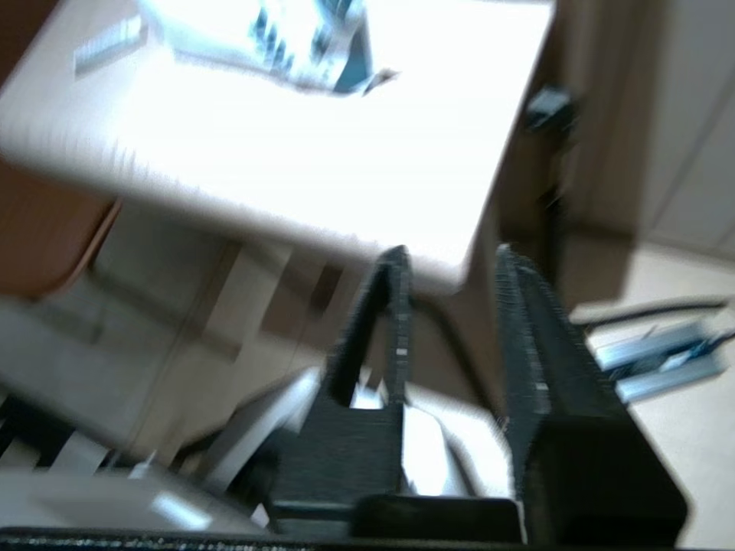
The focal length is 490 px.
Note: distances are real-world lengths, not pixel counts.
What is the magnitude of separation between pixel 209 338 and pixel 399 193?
3.256 ft

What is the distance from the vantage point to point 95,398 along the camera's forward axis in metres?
1.28

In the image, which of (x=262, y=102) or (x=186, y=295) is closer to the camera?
(x=262, y=102)

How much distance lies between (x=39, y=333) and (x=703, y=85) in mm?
1587

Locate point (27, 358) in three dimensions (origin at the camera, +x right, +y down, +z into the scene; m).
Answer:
(-0.904, 0.222, 1.396)

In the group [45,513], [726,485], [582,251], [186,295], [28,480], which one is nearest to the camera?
[45,513]

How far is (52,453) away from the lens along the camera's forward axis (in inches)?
22.05

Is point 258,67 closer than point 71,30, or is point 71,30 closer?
point 258,67

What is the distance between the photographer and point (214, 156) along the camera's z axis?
37.9cm

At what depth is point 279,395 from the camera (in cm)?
84.3

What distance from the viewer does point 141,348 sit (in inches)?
49.97

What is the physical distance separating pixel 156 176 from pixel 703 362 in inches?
39.09

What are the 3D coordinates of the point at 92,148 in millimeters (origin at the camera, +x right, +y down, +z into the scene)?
(-234, -109, 442)

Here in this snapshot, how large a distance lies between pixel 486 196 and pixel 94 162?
1.129 ft

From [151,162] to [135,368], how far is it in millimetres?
986

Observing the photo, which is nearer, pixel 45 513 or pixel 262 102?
pixel 45 513

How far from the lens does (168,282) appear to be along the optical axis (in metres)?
1.30

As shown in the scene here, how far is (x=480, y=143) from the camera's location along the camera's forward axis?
1.023ft

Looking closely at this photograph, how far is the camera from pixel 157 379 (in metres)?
1.23

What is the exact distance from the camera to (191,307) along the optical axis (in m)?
1.25

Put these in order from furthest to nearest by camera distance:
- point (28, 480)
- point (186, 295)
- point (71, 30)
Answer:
point (186, 295), point (71, 30), point (28, 480)

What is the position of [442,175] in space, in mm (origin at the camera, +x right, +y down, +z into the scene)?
(48, -64, 313)

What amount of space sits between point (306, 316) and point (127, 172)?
2.406 ft
